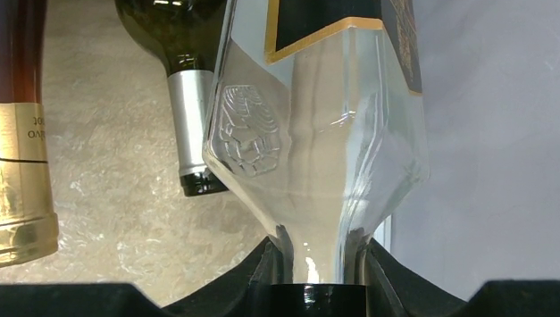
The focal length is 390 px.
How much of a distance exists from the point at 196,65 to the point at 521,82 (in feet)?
0.64

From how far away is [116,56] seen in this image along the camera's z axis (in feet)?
1.01

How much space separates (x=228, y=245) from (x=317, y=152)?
0.709 ft

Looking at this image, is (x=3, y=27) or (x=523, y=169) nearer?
(x=3, y=27)

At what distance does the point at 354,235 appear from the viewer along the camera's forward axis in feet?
0.36

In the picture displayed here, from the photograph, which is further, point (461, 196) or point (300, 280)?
point (461, 196)

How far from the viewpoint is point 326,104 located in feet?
0.37

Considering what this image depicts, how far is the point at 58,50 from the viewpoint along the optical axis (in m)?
0.30

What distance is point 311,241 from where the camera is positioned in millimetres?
110

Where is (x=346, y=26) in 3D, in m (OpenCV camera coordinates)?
(0.020, -0.040, 0.115)

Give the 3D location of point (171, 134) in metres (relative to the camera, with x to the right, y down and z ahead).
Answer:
(-0.082, -0.019, 0.311)

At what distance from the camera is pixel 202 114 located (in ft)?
0.74

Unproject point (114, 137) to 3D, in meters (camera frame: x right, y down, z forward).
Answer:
(-0.122, -0.016, 0.304)

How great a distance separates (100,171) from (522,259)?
29.0 centimetres

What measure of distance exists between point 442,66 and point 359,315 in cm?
26.0

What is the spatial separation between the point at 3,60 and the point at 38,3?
0.03 m

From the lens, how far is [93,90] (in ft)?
1.00

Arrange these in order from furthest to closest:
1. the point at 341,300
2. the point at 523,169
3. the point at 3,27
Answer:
the point at 523,169
the point at 3,27
the point at 341,300

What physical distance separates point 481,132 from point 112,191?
270 millimetres

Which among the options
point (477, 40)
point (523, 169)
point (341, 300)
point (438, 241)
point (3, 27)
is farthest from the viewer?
point (438, 241)

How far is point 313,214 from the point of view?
0.365ft

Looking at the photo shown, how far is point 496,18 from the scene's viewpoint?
245 millimetres

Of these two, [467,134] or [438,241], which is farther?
[438,241]
